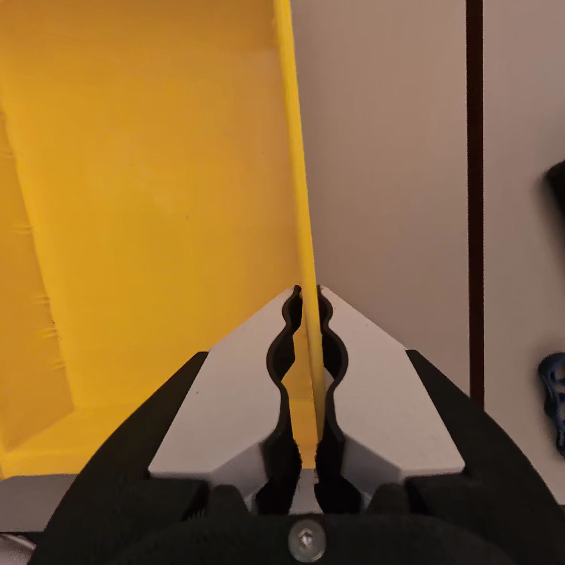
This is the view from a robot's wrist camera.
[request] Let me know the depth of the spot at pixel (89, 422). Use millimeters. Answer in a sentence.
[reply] Seen from the camera, the spot at pixel (89, 422) lies at a depth of 224 mm.
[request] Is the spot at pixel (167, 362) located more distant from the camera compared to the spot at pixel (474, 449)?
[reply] Yes
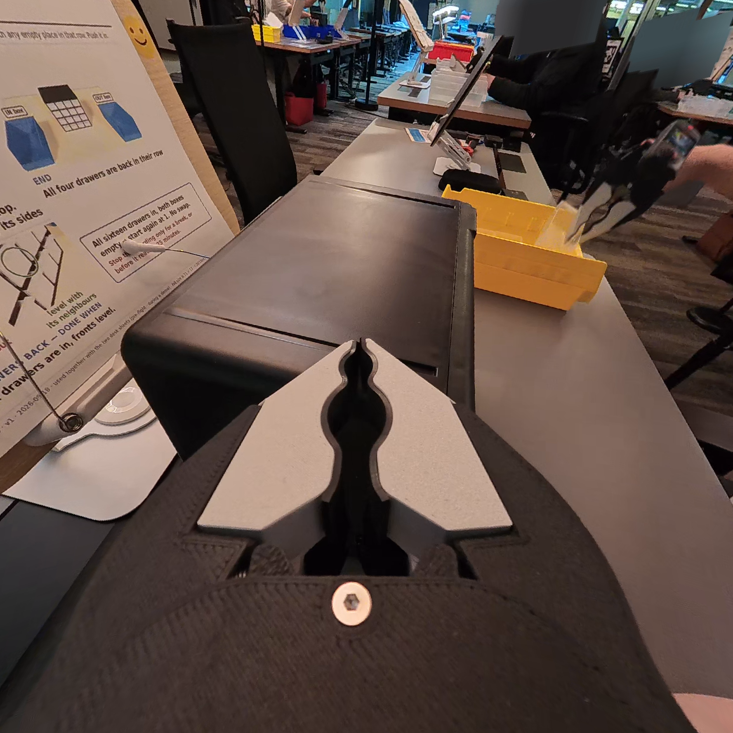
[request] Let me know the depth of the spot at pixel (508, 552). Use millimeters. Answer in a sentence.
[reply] Seen from the camera, the spot at pixel (508, 552) lies at a depth of 60 mm.
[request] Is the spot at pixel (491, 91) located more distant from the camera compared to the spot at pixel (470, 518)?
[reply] Yes
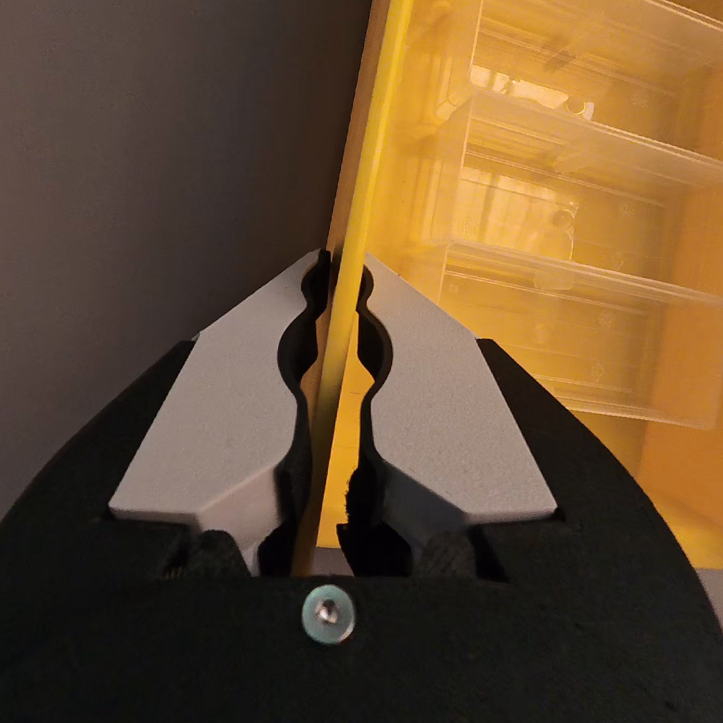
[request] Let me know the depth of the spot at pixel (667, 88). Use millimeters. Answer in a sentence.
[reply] Seen from the camera, the spot at pixel (667, 88) lies at a depth of 217 mm.
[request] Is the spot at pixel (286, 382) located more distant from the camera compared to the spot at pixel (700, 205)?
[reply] No
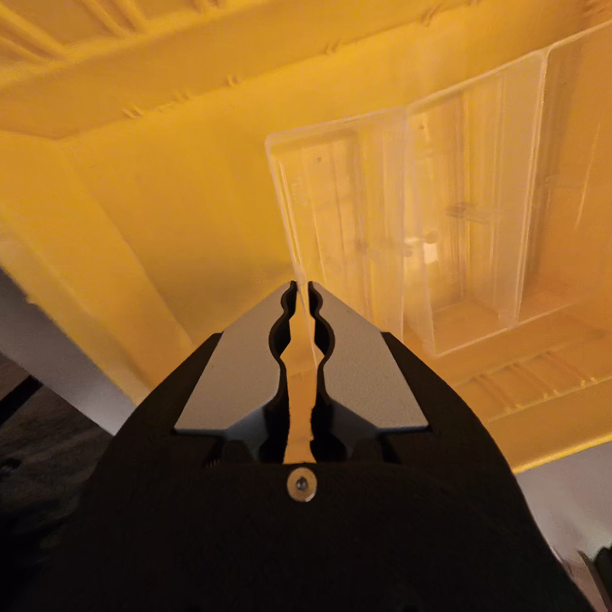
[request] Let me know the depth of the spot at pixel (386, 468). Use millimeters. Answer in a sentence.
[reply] Seen from the camera, the spot at pixel (386, 468) lies at a depth of 53 mm.
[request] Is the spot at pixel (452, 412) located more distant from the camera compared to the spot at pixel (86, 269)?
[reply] No
